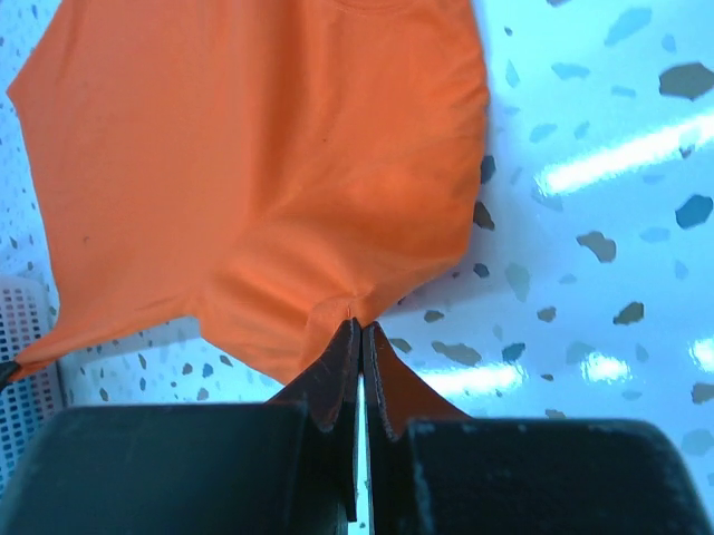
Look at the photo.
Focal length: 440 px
Estimate how far point (x=9, y=396) lies from point (x=276, y=337) in the physical scene. In mm, please. -> 456 mm
Q: distance between point (x=209, y=51) and point (x=681, y=132)? In mm, please. -> 338 mm
is point (x=681, y=132) more distant from the lens than point (x=582, y=320) -> No
Could you estimate how far point (x=503, y=279) is from the camera? In mm, please. -> 244 mm
How far away does point (x=9, y=396) sit from the point where this was shot? In mm, please. -> 532 mm
